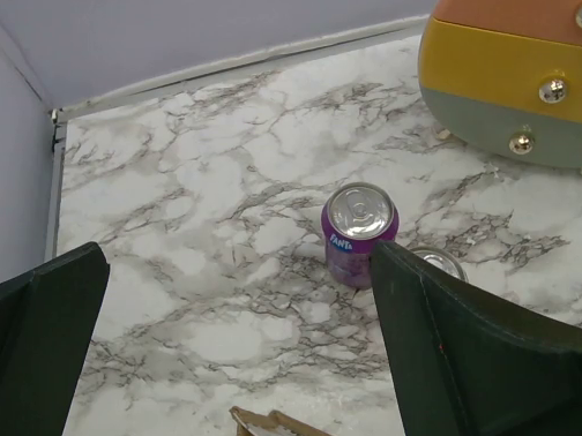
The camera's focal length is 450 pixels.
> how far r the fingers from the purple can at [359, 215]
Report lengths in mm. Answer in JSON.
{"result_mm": 241}
